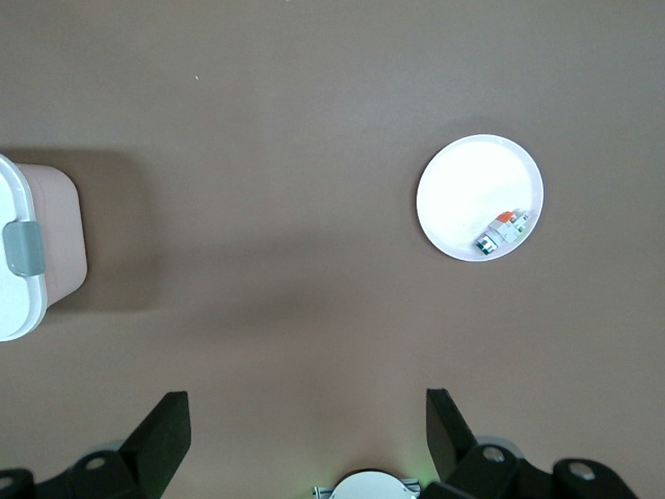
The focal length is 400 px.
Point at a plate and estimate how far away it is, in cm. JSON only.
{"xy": [481, 177], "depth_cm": 59.1}
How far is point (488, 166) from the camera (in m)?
0.59
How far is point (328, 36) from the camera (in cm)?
56.0
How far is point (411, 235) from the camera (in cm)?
61.5
